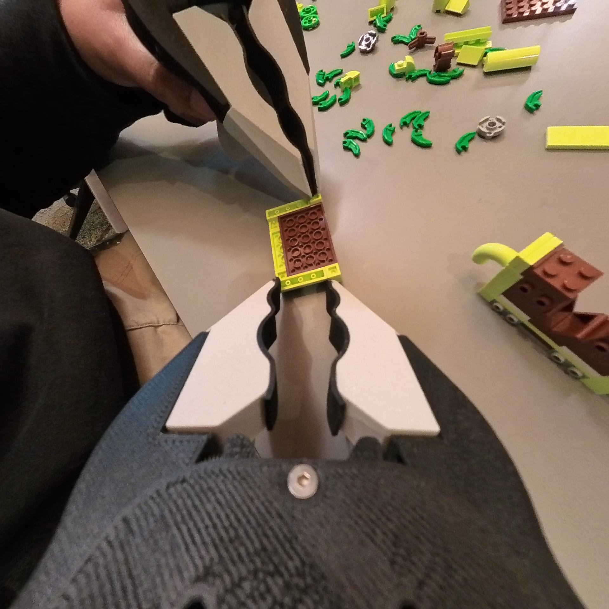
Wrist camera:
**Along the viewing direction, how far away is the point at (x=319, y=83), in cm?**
roughly 23.0 cm

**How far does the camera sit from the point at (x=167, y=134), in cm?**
roughly 25.2 cm

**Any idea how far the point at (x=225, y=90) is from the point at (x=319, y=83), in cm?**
roughly 14.6 cm

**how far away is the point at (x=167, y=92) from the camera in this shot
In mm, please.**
roughly 160 mm

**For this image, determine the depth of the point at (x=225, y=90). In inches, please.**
roughly 5.1 in

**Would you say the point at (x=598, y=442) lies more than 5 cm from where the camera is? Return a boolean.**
true

